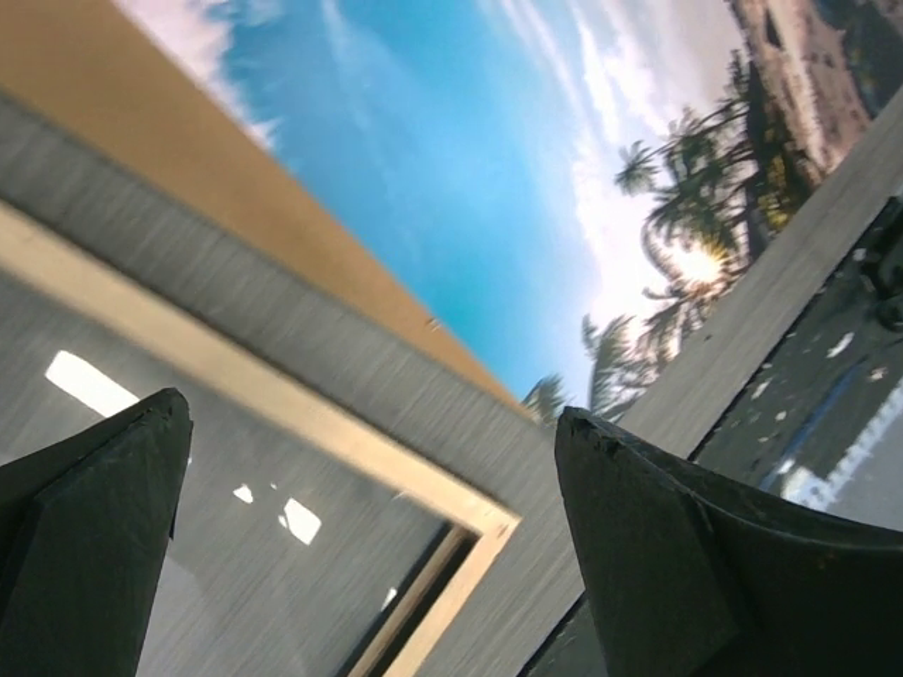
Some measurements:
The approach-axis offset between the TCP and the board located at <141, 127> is 9.8cm.
